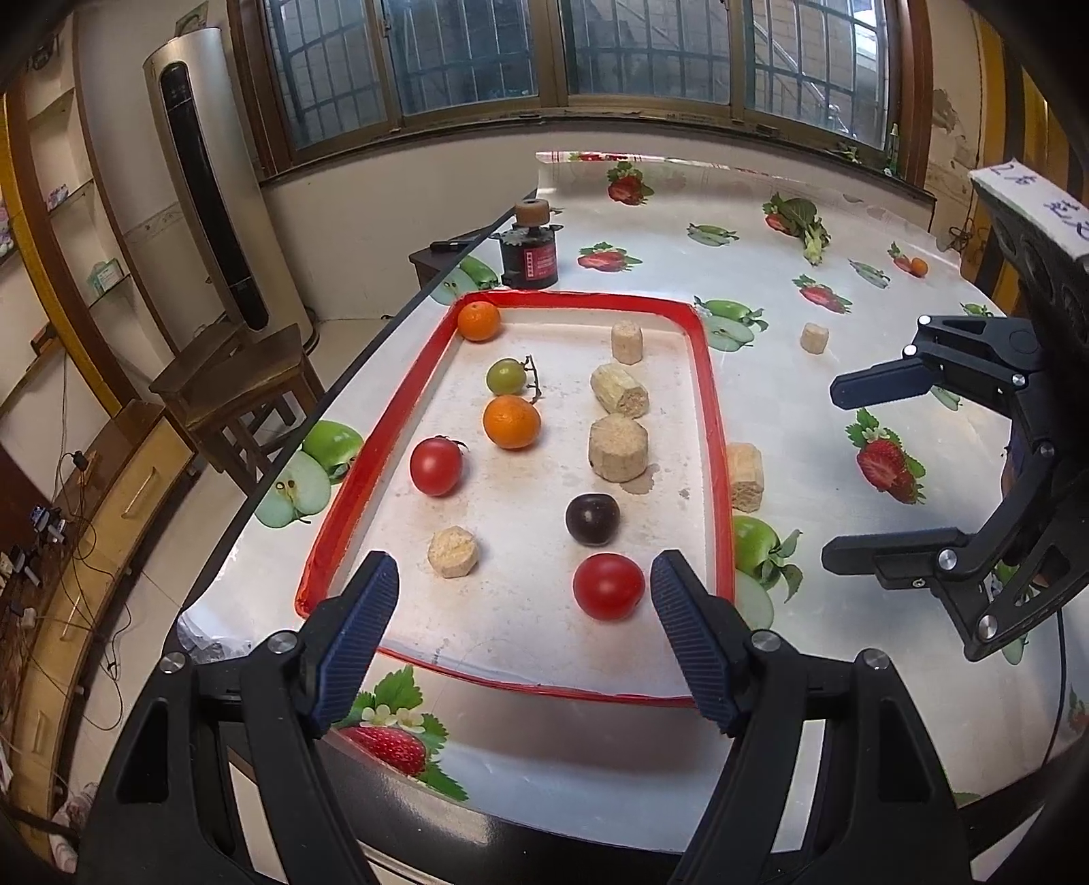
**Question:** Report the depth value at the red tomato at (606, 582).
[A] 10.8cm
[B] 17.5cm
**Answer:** B

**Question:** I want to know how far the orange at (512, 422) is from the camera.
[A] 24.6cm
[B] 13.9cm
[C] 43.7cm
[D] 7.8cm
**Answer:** A

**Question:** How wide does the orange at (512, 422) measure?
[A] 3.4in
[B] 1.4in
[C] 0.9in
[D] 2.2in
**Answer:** B

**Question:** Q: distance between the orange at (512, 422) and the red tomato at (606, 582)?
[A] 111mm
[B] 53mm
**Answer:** A

